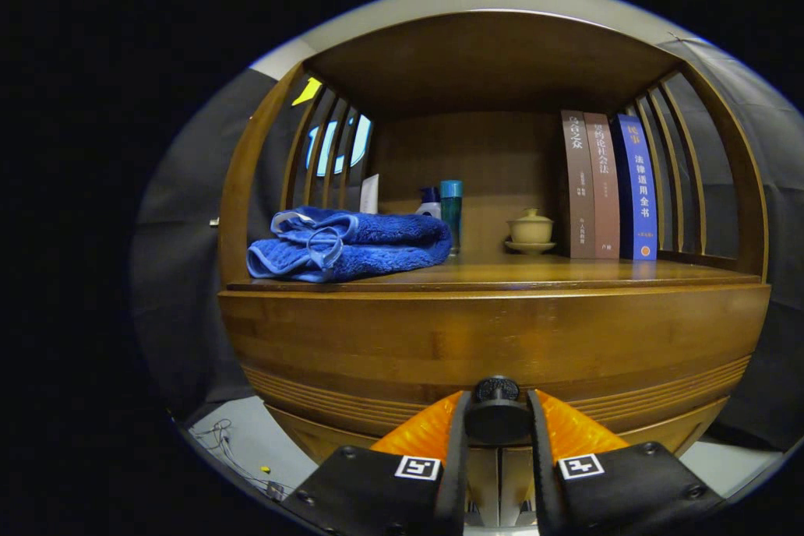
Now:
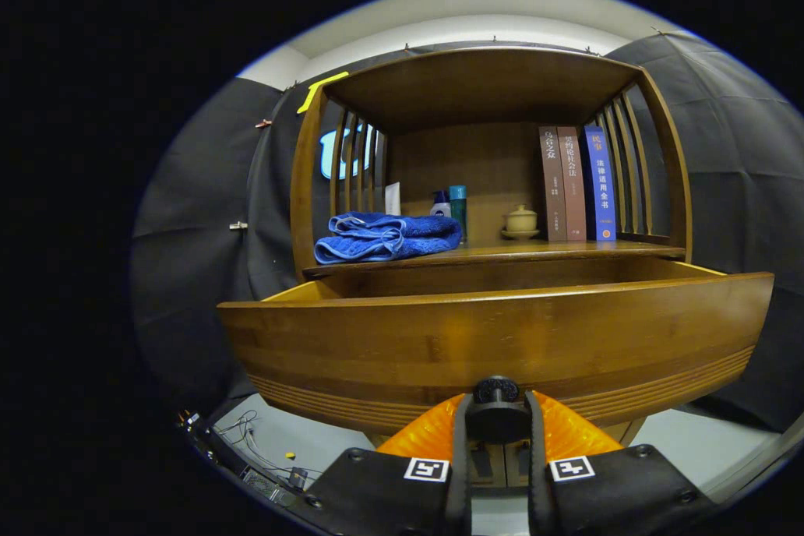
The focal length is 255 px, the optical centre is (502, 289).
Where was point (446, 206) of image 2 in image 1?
[435, 206]
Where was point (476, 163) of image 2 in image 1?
[478, 157]
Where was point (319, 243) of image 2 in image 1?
[252, 248]
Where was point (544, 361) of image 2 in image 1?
moved
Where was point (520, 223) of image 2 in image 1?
[531, 232]
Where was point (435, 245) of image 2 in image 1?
[405, 259]
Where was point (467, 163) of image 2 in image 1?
[467, 158]
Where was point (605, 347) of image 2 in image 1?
moved
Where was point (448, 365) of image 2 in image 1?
moved
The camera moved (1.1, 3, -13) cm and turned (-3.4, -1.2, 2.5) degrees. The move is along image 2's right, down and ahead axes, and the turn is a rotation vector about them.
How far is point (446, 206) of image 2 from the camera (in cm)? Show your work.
In image 1: (435, 206)
Lens distortion: too large to triangulate
Depth ≈ 52.5 cm
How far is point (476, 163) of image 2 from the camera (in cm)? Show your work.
In image 1: (478, 157)
Lens distortion: too large to triangulate
Depth ≈ 55.4 cm
